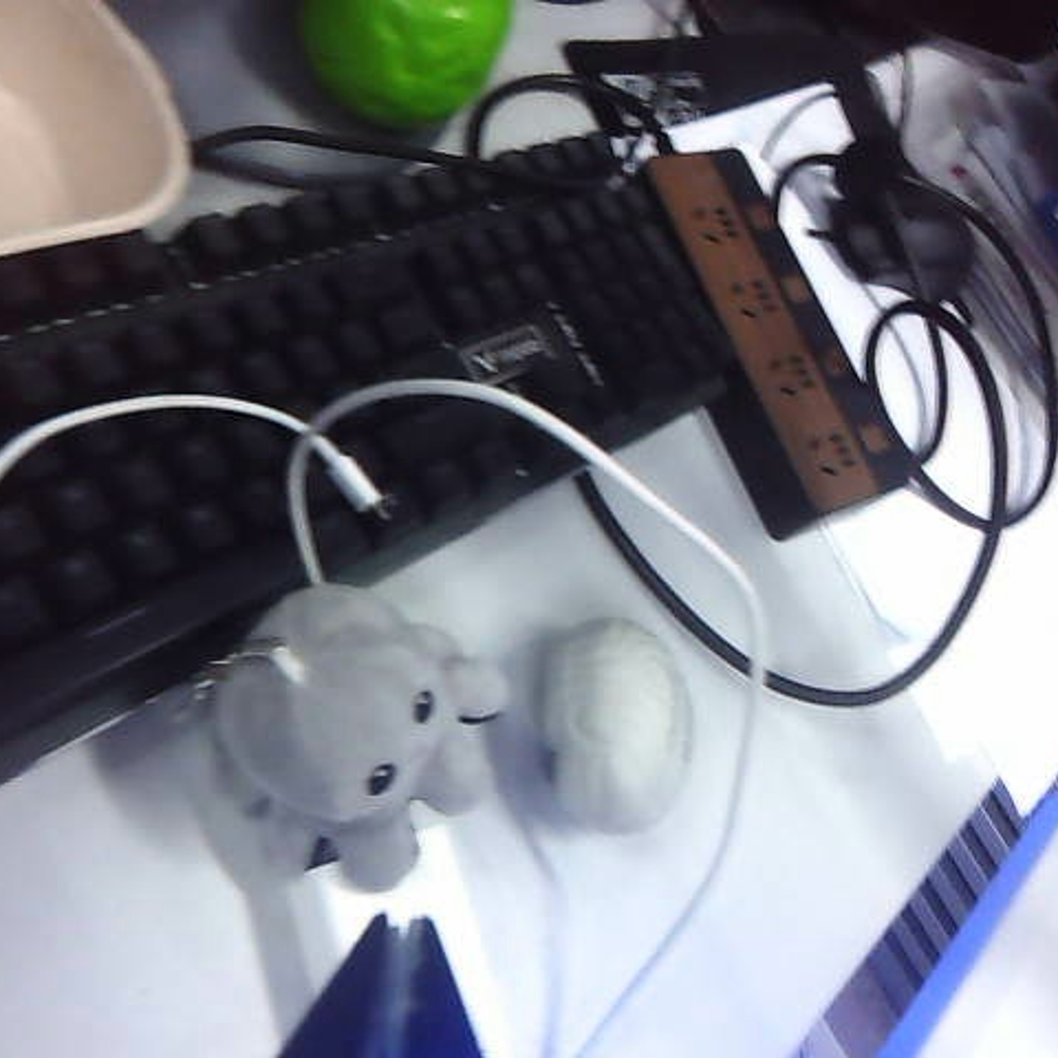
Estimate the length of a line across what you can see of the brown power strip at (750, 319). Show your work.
Physical span ≈ 18.9 cm
Opposite edges: (669, 158), (844, 507)
Span in the image = √((844 - 669)² + (507 - 158)²) = 390 px
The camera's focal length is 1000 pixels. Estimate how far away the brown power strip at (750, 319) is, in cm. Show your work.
Distance = focal length × physical span / span in the image = 1000 × 18.9 / 390 = 48.5 cm
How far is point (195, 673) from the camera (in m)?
0.29
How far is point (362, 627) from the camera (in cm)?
26.0
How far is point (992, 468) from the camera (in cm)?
58.0
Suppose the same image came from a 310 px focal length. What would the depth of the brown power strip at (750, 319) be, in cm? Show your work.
Distance = focal length × physical span / span in the image = 310 × 18.9 / 390 = 15.0 cm
